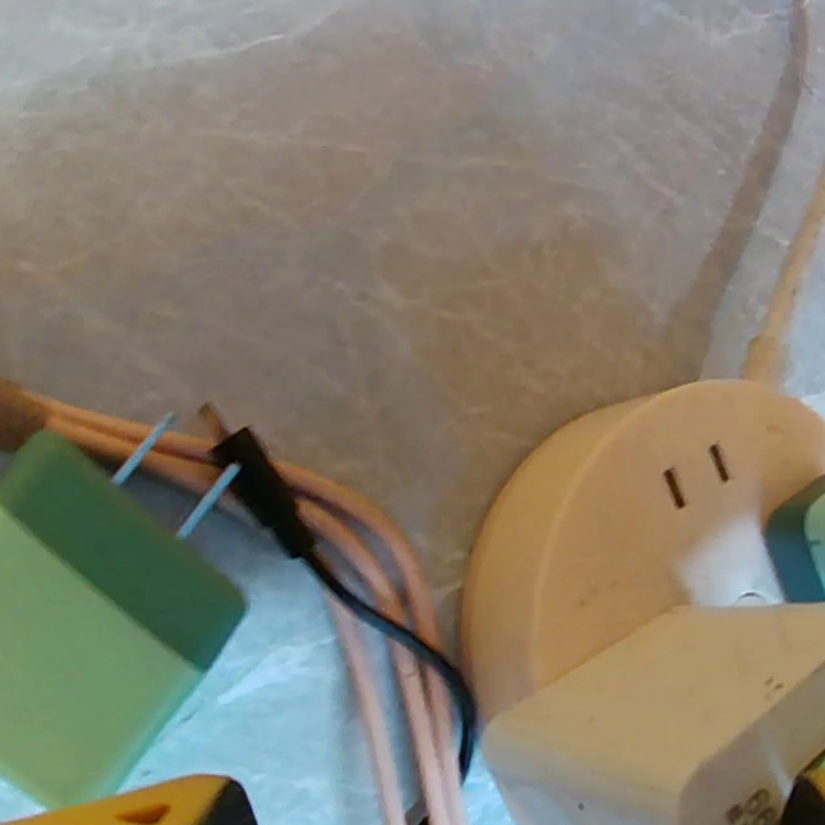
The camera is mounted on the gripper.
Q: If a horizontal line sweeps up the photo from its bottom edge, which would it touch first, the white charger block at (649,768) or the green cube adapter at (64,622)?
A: The white charger block
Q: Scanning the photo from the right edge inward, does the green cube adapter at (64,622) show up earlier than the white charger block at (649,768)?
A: No
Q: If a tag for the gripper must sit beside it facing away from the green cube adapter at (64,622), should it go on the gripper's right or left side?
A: Right
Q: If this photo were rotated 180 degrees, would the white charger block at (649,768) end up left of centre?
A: Yes
